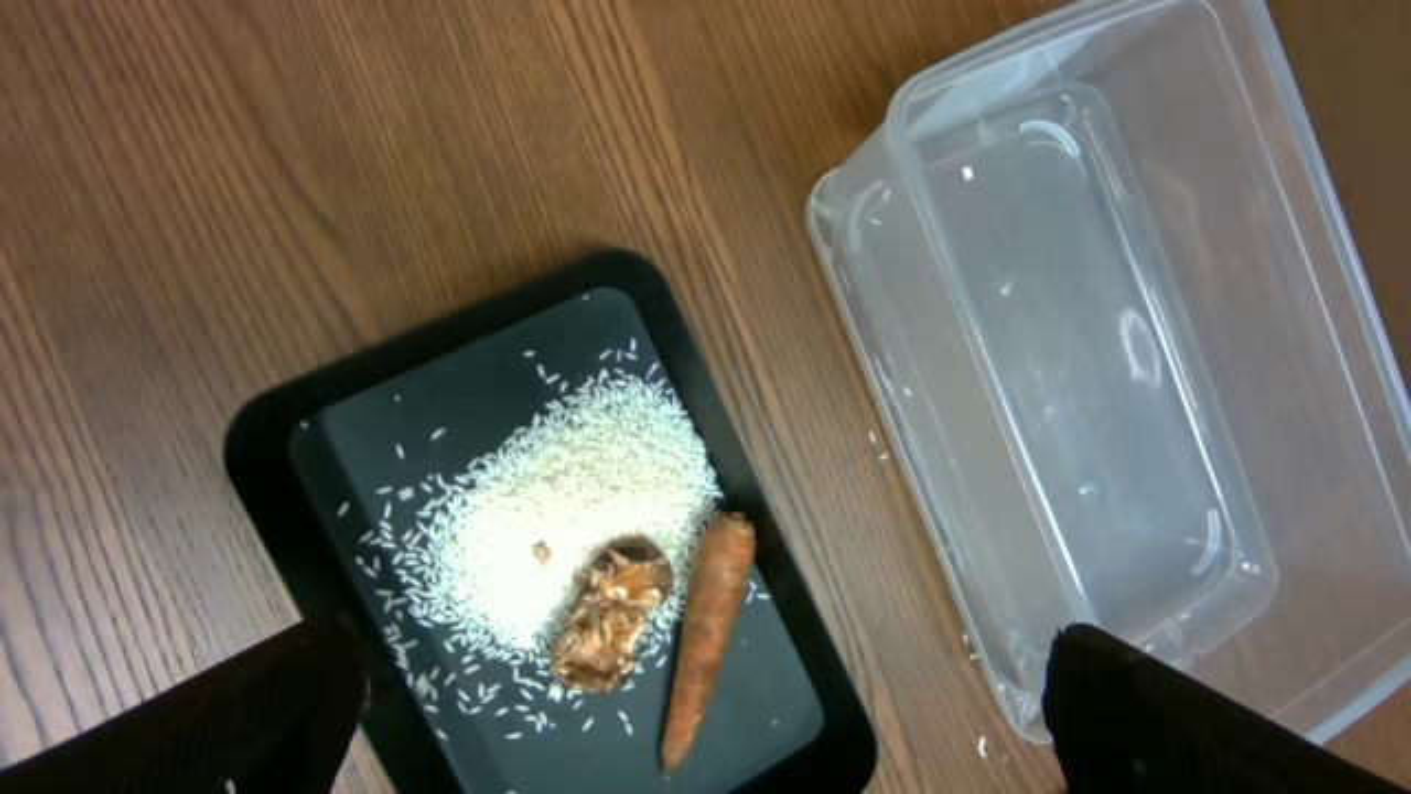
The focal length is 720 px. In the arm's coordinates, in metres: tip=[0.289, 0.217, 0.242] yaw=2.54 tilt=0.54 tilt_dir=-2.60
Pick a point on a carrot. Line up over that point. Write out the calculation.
Carrot: pixel (722, 563)
Going straight down, the gripper lands at: (578, 487)
Gap right in the image ≈ 0.063 m
Gap up in the image ≈ -0.033 m
Image right, in the arm's axes = (cos(yaw), sin(yaw)) = (cos(2.54), sin(2.54)) = (-0.824, 0.566)
Image up, in the arm's axes = (-sin(yaw), cos(yaw)) = (-0.566, -0.824)
Move = gap right × image right + gap up × image up = 0.063 × (-0.824, 0.566) + (-0.033) × (-0.566, -0.824) = (-0.033, 0.063) m
New position = tip + move = (0.289, 0.217) + (-0.033, 0.063) = (0.256, 0.280) m
Distance to move = √((-0.033)² + 0.063²) = 0.071 m
Already lined up (within 0.02 m)? 0.071 ≥ 0.02, so no
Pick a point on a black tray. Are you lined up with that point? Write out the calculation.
Black tray: pixel (453, 378)
Going straight down, the gripper lands at: (578, 487)
Gap right in the image ≈ -0.056 m
Gap up in the image ≈ 0.049 m
Image right, in the arm's axes = (cos(yaw), sin(yaw)) = (cos(2.54), sin(2.54)) = (-0.824, 0.566)
Image up, in the arm's axes = (-sin(yaw), cos(yaw)) = (-0.566, -0.824)
Move = gap right × image right + gap up × image up = -0.056 × (-0.824, 0.566) + 0.049 × (-0.566, -0.824) = (0.018, -0.072) m
New position = tip + move = (0.289, 0.217) + (0.018, -0.072) = (0.307, 0.145) m
Distance to move = √(0.018² + (-0.072)²) = 0.074 m
Lined up (within 0.02 m)? 0.074 ≥ 0.02, so no
